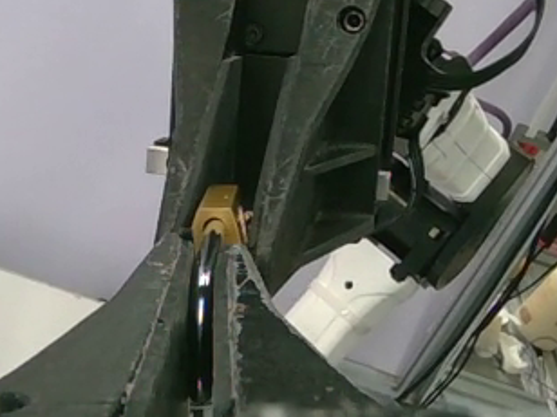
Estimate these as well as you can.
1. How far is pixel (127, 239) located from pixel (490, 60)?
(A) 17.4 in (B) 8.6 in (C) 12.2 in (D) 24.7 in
A
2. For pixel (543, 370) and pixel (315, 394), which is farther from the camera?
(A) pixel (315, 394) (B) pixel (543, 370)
B
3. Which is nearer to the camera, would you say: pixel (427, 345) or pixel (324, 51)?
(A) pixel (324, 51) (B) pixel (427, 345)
A
